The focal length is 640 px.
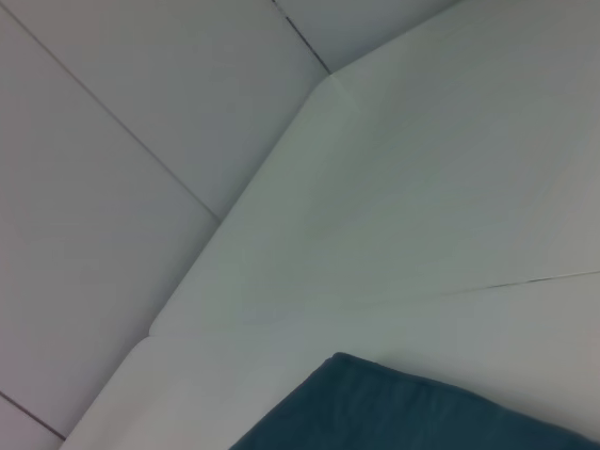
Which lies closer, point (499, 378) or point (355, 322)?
point (499, 378)

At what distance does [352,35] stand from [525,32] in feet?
1.43

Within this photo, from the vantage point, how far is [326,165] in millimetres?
874

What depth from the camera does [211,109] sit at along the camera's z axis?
1.05m

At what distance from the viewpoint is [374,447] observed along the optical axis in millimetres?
422

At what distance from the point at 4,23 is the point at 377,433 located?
73.7cm

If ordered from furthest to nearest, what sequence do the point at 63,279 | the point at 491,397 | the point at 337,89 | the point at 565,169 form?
the point at 337,89, the point at 63,279, the point at 565,169, the point at 491,397

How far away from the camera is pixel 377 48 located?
1107 millimetres

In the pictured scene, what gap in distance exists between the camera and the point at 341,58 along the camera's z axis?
1.18 m

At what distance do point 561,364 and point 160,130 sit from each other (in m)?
0.75

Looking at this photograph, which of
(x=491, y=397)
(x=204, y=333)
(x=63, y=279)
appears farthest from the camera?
(x=63, y=279)

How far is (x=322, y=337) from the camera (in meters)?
0.57

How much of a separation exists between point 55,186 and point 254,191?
29.0 cm

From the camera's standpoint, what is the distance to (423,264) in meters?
0.54

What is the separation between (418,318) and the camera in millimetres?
493

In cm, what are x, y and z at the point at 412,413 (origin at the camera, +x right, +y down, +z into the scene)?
(7.4, 12.3, 42.0)

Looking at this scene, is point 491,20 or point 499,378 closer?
point 499,378

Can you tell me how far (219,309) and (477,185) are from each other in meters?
0.36

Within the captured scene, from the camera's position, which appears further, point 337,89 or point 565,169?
point 337,89

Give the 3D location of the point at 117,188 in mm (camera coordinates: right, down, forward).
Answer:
(-261, -53, 936)

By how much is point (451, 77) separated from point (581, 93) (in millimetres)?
243

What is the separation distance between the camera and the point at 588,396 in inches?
13.48

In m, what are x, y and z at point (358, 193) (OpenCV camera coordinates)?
(0.067, -0.036, 0.735)
